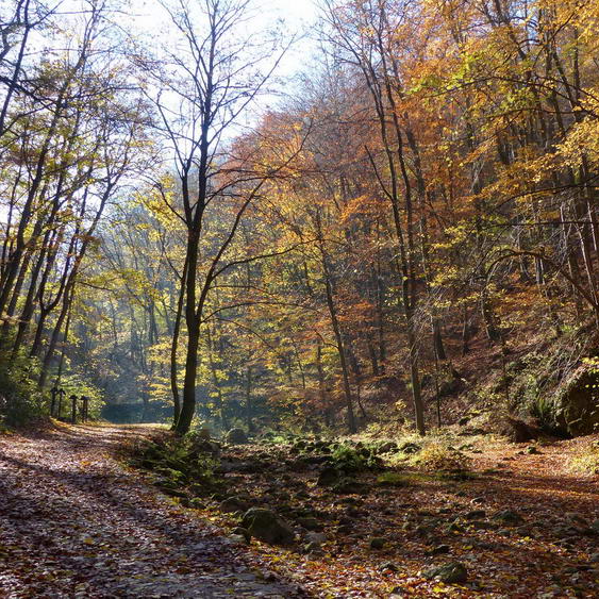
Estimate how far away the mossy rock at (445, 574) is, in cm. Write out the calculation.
Edges: (422, 574), (468, 574)
Physical span ≈ 40.0 cm
Apparent span = 468 − 422 = 46 px
Focal length ≈ 520 px
Distance from the camera = focal length × physical span ÷ apparent span = 520 × 40.0 ÷ 46 = 452.2 cm
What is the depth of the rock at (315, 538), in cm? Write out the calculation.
Edges: (304, 538), (326, 539)
Physical span ≈ 25.2 cm
Apparent span = √((326 − 304)² + (539 − 538)²) = 22 px
Distance from the camera = focal length × physical span ÷ apparent span = 520 × 25.2 ÷ 22 = 595.6 cm
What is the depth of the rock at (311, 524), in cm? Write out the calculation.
Edges: (296, 521), (323, 526)
Physical span ≈ 34.2 cm
Apparent span = √((323 − 296)² + (526 − 521)²) = 27 px
Distance from the camera = focal length × physical span ÷ apparent span = 520 × 34.2 ÷ 27 = 658.7 cm
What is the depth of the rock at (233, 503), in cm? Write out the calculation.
Edges: (220, 504), (249, 504)
Physical span ≈ 38.4 cm
Apparent span = 249 − 220 = 29 px
Distance from the camera = focal length × physical span ÷ apparent span = 520 × 38.4 ÷ 29 = 688.6 cm
